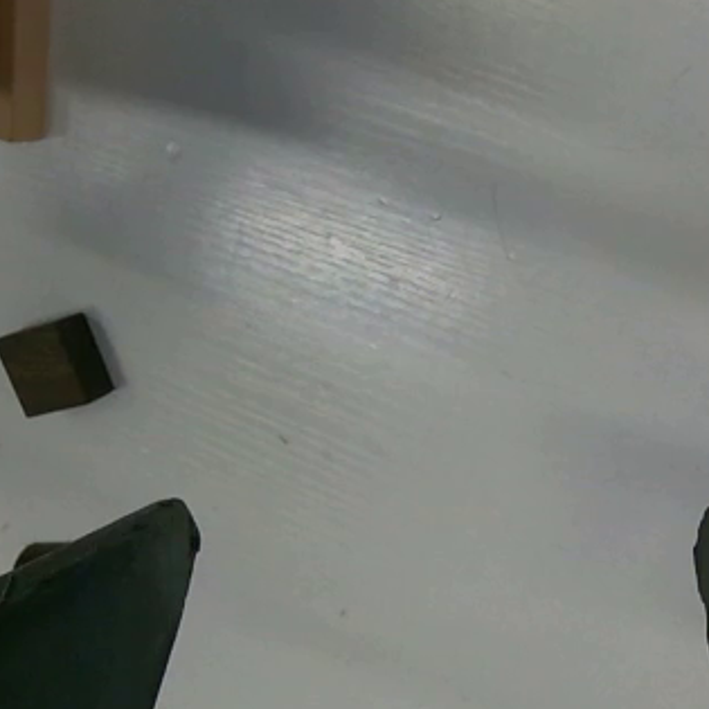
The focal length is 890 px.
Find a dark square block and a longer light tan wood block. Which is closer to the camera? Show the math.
Dark square block: at (52, 361), depth: about 30.0 cm
Longer light tan wood block: at (12, 113), depth: about 27.2 cm
Depths: 27.2 < 30.0
Closer to the camera: longer light tan wood block
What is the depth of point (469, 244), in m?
0.262
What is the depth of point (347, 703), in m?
0.338
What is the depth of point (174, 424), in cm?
31.3
